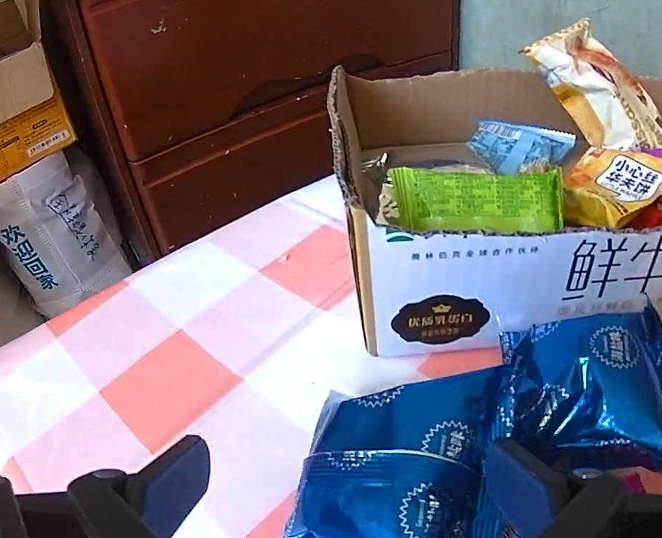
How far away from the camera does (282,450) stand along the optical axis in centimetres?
21.4

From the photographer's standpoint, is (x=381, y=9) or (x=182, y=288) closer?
(x=182, y=288)

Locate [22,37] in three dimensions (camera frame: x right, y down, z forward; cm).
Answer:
(-46.0, -35.6, 65.9)

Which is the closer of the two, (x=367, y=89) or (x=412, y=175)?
(x=412, y=175)

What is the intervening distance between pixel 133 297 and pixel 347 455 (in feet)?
0.623

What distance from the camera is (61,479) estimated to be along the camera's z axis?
208 mm

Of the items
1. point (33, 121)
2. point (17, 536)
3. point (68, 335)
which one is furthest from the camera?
point (33, 121)

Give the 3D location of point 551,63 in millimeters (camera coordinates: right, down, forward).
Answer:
(139, -134, 307)

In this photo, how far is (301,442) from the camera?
216 mm

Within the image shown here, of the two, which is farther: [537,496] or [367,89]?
[367,89]

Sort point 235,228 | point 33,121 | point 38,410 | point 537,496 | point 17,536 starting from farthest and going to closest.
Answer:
1. point 33,121
2. point 235,228
3. point 38,410
4. point 537,496
5. point 17,536

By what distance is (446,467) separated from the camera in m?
0.143

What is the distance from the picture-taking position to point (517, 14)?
55.6 centimetres

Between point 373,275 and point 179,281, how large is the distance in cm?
13.7

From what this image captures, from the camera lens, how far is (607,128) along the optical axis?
0.310 metres

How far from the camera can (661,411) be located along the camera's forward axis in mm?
144

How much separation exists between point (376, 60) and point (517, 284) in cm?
45.7

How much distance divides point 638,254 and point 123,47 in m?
0.433

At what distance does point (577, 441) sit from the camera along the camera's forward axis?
0.144 metres

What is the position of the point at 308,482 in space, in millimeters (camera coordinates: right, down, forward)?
(-7, 62, 147)

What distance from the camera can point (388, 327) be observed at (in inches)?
9.04

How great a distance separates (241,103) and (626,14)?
0.404m

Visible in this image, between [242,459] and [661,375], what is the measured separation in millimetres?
166
